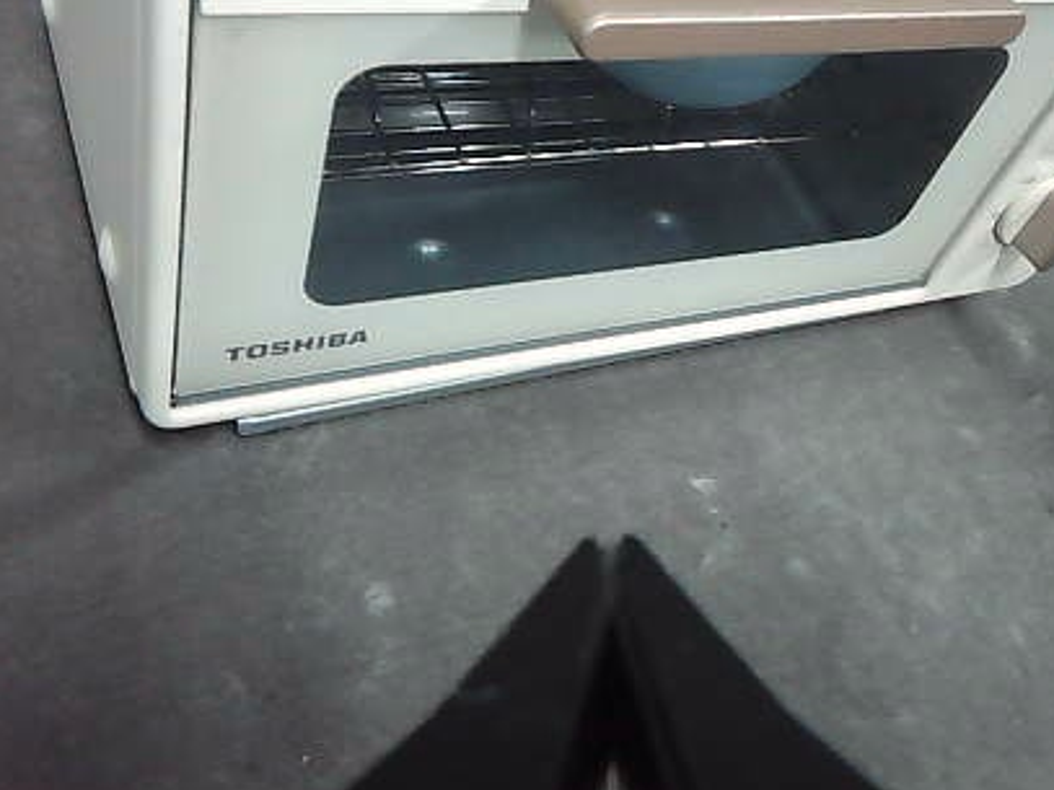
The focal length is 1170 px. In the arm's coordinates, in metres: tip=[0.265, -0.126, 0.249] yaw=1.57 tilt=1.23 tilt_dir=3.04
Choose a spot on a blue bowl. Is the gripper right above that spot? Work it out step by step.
Blue bowl: pixel (739, 89)
Where the gripper would land: below the picture
Error right in the picture ≈ 0.057 m
Error up in the picture ≈ 0.229 m
Picture right, in the arm's axes = (cos(yaw), sin(yaw)) = (cos(1.57), sin(1.57)) = (0.001, 1.000)
Picture up, in the arm's axes = (-sin(yaw), cos(yaw)) = (-1.000, 0.001)
Move = error right × picture right + error up × picture up = 0.057 × (0.001, 1.000) + 0.229 × (-1.000, 0.001) = (-0.229, 0.057) m
New position = tip + move = (0.265, -0.126) + (-0.229, 0.057) = (0.036, -0.069) m
Distance to move = √((-0.229)² + 0.057²) = 0.236 m
Lined up (within 0.02 m)? 0.236 ≥ 0.02, so no
